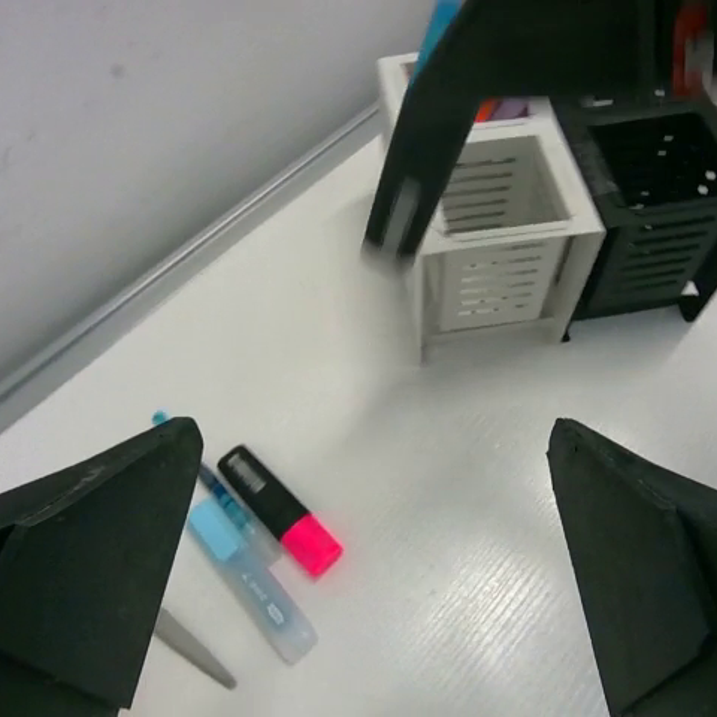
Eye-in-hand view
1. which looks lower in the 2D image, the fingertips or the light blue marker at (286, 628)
the light blue marker at (286, 628)
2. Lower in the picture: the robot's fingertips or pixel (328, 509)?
pixel (328, 509)
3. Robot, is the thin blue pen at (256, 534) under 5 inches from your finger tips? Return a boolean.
false
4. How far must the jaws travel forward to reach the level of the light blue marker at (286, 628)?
around 15 millimetres
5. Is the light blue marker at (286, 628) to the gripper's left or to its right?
left
